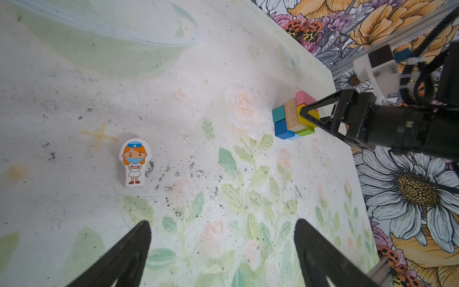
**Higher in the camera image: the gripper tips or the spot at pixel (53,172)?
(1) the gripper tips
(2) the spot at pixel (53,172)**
2

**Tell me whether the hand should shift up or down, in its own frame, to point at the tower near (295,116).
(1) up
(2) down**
2

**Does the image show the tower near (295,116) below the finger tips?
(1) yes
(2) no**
2

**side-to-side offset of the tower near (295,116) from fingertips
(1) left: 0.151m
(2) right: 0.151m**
2

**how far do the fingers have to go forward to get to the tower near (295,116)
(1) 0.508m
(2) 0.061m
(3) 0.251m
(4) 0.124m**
3

